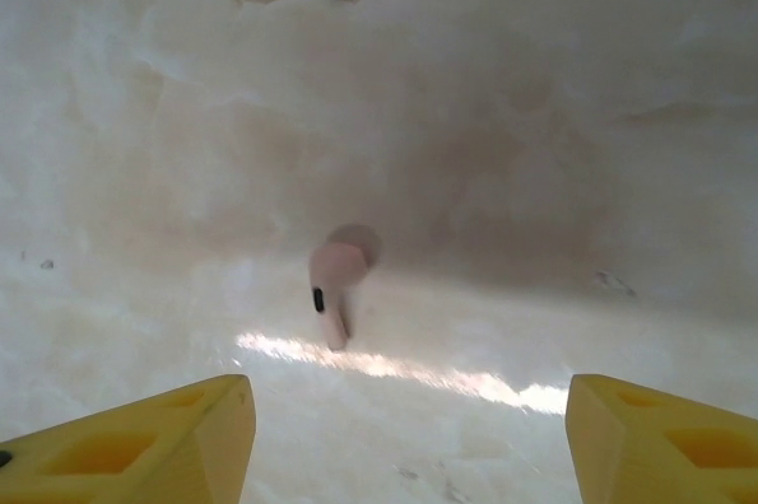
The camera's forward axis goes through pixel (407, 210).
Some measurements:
1. Using the camera's axis convention (x right, y down, z forward), give the vector in millimetres that goes from the gripper's fingertips to the pale pink earbud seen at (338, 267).
(-21, -18, 54)
